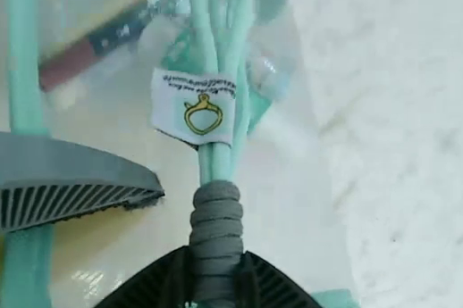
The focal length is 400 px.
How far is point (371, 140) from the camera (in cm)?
24.1
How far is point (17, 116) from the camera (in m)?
0.124
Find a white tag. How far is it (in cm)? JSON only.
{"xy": [193, 105], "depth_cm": 14.0}
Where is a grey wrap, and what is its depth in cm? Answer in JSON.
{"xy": [216, 247], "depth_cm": 12.8}
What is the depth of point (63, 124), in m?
0.230
